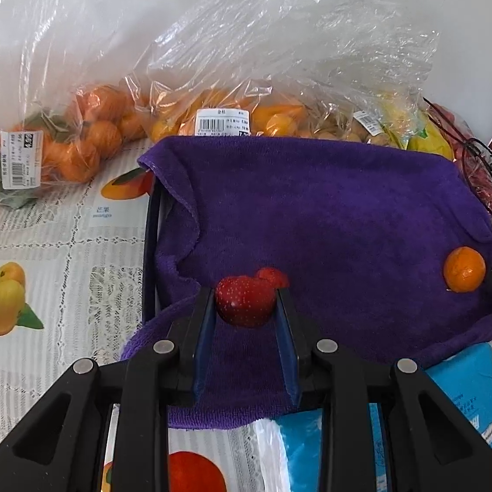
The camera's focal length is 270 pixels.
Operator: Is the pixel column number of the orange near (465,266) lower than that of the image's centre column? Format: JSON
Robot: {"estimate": "no"}
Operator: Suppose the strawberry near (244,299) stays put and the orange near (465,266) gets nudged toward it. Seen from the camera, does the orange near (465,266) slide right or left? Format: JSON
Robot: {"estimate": "left"}
